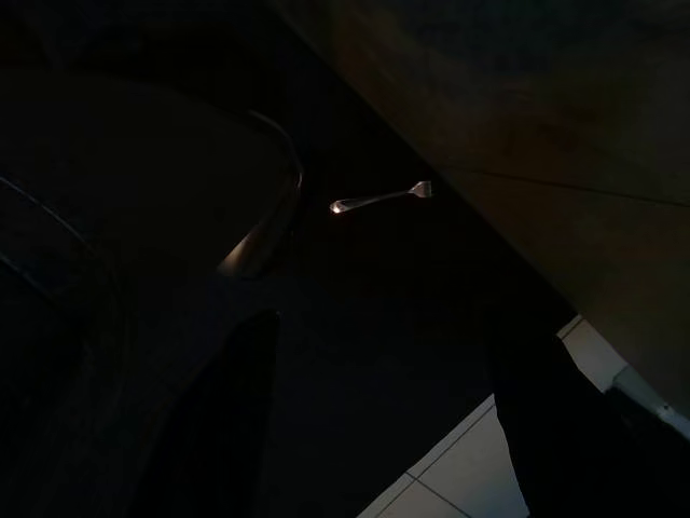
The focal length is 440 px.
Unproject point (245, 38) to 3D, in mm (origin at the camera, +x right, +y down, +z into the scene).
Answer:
(-122, -258, 526)

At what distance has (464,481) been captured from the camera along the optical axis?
0.719 m

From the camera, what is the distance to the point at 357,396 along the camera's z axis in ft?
2.146

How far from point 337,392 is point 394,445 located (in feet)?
0.439

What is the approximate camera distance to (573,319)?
666mm

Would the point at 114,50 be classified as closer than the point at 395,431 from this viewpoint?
Yes

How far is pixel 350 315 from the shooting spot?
24.41 inches

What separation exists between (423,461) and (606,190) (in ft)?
1.990

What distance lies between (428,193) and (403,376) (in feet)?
0.898

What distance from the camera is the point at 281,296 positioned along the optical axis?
23.74 inches

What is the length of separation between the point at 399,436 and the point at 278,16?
0.615 meters

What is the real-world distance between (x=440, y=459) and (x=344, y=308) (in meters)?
0.311

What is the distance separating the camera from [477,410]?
68.8cm

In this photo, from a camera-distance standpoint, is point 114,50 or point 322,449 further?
point 322,449

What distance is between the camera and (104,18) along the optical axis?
50.9 centimetres

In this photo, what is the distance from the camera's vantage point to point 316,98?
1.796 feet

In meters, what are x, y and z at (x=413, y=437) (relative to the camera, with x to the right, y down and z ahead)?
(0.106, 0.292, 0.685)

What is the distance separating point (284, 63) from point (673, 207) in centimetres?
46.2

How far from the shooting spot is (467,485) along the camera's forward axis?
0.721m

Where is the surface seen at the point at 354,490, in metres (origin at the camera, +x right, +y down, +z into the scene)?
(0.012, 0.381, 0.694)
